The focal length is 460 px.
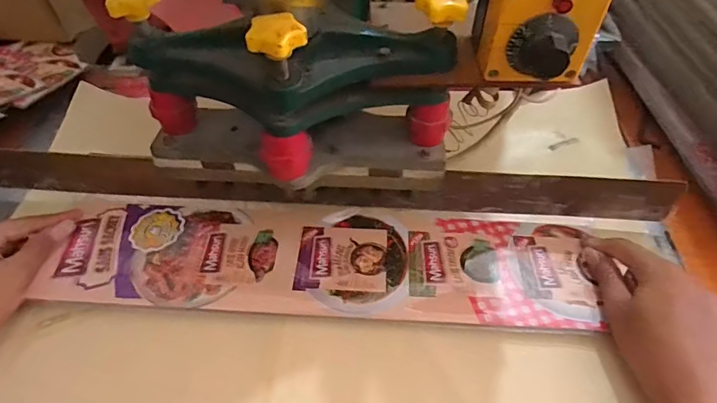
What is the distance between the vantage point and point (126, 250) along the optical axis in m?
0.464

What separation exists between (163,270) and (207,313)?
0.070 m

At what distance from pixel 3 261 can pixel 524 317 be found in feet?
1.539

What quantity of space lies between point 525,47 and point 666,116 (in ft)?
1.175

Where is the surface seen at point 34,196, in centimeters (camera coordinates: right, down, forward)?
(-36.6, -0.6, 52.5)

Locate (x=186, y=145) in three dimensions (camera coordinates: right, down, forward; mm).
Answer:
(-153, -50, 414)

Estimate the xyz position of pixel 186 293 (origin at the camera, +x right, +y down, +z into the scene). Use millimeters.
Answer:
(-159, 85, 430)

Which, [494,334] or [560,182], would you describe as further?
[560,182]

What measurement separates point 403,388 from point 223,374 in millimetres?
151

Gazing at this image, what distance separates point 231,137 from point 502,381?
1.041ft

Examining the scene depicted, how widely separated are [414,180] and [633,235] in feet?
0.793

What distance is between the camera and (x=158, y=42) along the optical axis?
35.6cm

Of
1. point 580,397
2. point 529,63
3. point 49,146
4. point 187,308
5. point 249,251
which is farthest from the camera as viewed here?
point 49,146

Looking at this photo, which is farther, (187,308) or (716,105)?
(716,105)

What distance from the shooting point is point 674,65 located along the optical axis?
55.3 centimetres

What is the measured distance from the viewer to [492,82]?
1.151 ft

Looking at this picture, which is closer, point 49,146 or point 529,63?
point 529,63

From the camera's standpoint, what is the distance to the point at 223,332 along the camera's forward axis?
0.407 meters

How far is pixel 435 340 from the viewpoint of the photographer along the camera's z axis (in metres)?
0.405

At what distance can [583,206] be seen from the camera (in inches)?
19.00

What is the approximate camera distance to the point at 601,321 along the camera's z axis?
409 mm

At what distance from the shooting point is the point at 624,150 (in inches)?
21.57

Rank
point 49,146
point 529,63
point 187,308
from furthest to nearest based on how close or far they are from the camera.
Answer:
point 49,146, point 187,308, point 529,63
